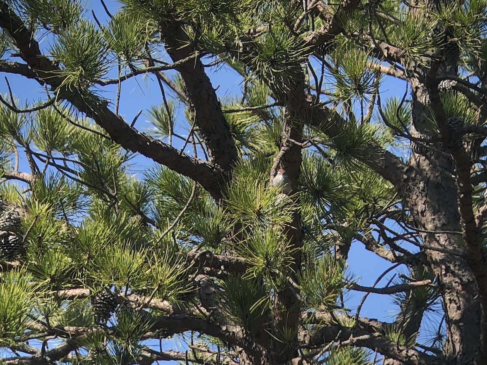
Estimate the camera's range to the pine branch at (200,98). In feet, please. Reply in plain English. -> Approximately 5.1 ft.
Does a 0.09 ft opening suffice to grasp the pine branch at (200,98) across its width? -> no
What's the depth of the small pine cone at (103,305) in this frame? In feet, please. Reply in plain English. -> 4.5 ft, roughly.
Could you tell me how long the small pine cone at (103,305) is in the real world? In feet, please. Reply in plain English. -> I'd say 0.2 ft.
